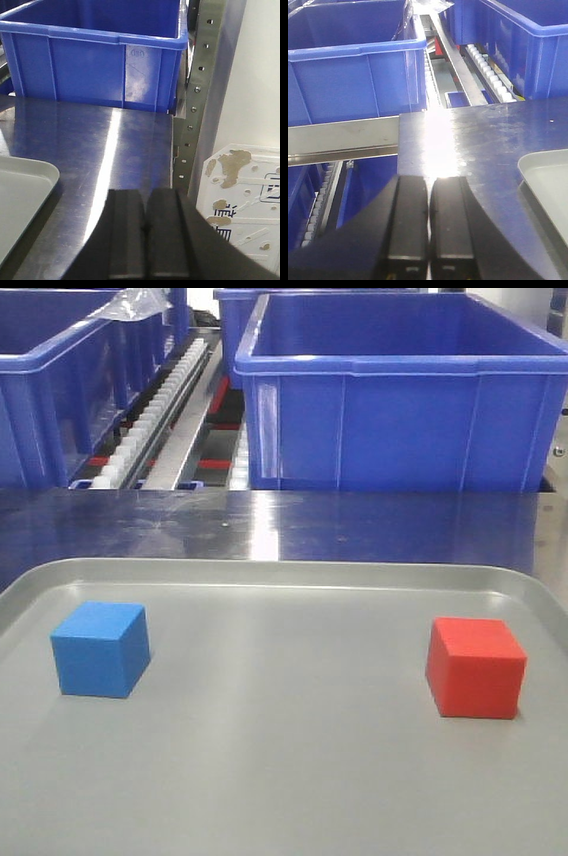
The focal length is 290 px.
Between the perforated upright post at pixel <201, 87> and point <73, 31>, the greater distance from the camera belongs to the perforated upright post at pixel <201, 87>.
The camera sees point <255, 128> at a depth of 75.3 centimetres.
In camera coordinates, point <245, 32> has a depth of 63.7 centimetres.
